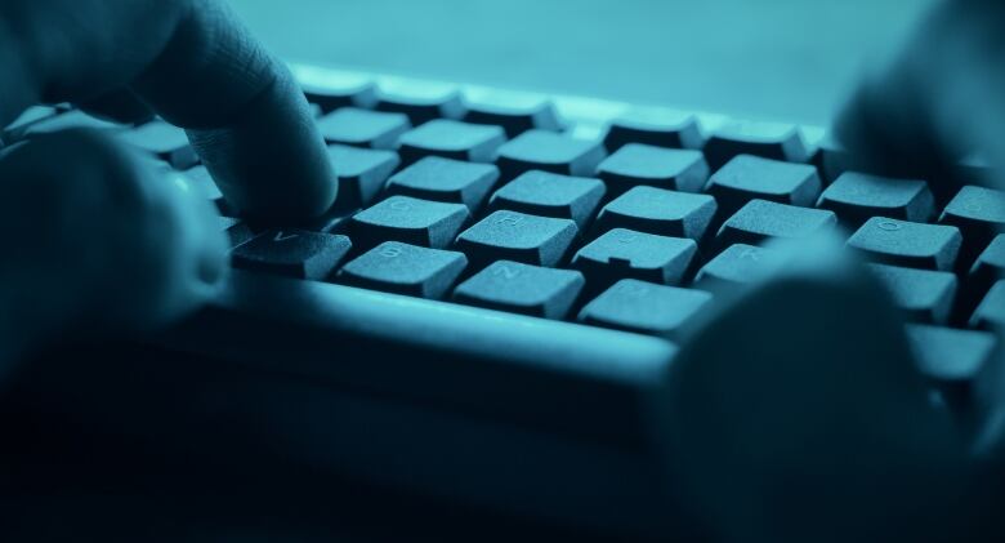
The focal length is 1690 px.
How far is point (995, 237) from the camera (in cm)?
24.6
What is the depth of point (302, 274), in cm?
25.0
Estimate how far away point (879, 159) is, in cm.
23.1
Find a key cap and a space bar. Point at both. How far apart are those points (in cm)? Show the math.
Key cap: at (522, 289), depth ≈ 23.9 cm
Space bar: at (434, 356), depth ≈ 22.3 cm
Difference across the image ≈ 1.5 cm
Depth difference = 23.9 − 22.3 = 1.6 cm
Distance = √(difference across the image² + depth difference²) = √(1.5² + 1.6²) = 2.2 cm
